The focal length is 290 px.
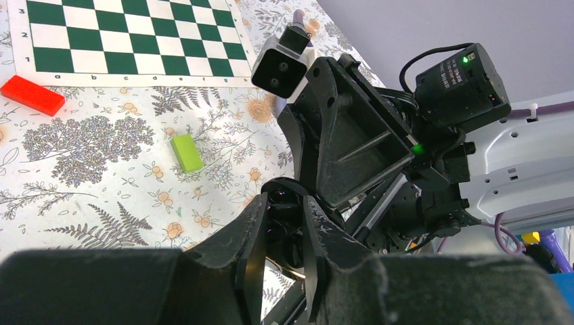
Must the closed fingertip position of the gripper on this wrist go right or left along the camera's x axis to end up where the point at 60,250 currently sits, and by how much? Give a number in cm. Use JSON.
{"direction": "left", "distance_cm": 2.5}

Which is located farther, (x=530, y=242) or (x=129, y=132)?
(x=530, y=242)

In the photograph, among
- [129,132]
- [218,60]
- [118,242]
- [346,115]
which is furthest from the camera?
[218,60]

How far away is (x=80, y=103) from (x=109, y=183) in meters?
0.109

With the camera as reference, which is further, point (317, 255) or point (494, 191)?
point (494, 191)

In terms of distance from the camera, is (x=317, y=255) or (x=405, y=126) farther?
(x=405, y=126)

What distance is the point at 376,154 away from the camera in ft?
0.647

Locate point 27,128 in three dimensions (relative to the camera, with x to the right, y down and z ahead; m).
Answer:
(-0.288, -0.041, 0.318)

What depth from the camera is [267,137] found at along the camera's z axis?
47.7 centimetres

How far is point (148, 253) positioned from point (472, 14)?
72.8 centimetres

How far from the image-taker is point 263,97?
507mm

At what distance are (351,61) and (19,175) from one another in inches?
13.67

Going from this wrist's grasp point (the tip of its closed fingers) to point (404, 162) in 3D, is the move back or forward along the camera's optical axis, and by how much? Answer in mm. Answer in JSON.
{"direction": "forward", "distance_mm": 38}

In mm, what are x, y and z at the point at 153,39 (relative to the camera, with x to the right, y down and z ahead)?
(-207, -193, 443)

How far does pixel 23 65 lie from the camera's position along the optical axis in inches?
13.41

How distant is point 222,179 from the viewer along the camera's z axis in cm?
40.8

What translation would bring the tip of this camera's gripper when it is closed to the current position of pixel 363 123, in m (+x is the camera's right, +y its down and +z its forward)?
(0.055, -0.049, 0.058)

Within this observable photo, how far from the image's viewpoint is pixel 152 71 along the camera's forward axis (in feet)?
1.381

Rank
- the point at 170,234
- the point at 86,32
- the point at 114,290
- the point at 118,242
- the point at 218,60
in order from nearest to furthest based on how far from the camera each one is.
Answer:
the point at 114,290 < the point at 118,242 < the point at 170,234 < the point at 86,32 < the point at 218,60

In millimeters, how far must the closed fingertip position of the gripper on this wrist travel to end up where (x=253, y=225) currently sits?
49

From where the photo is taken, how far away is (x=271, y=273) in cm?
39.0

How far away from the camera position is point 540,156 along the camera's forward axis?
295 mm

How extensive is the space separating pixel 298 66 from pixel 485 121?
7.01 inches

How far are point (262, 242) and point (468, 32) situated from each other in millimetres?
693

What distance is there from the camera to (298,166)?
20.6cm

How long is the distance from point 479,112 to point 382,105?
3.70 inches

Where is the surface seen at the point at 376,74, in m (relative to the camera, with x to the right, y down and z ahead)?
(0.225, -0.231, 0.739)
